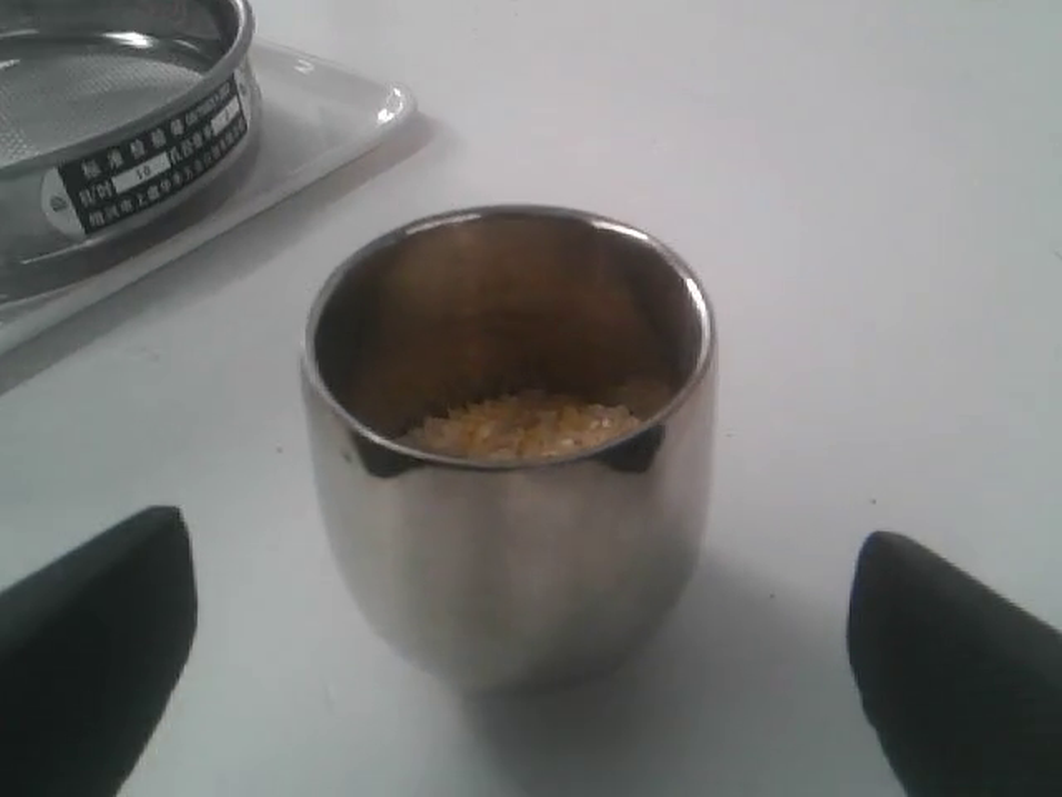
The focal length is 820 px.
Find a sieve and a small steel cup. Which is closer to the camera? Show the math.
Sieve: pixel (130, 100), depth ≈ 37.5 cm
Small steel cup: pixel (503, 573), depth ≈ 12.6 cm
Compare the depths: 12.6 < 37.5
Answer: small steel cup
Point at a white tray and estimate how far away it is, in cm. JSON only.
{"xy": [326, 115], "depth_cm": 37.3}
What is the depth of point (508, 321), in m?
0.173
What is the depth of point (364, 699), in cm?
17.0
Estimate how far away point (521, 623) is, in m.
0.134
